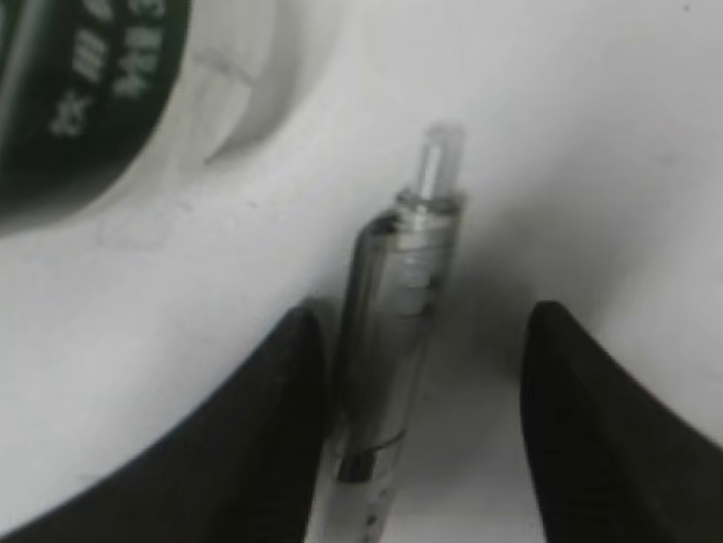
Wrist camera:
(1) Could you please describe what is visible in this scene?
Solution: A slim, clear pen-like object with a narrow tip lies on a pale surface, between two dark gripper fingers. In the upper left corner, part of a dark green and white container with light-coloured printed characters can be seen.
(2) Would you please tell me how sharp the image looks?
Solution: The image is rather blurry, with soft edges and unclear fine details.
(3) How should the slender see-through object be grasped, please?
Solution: Gently, across its narrow body.
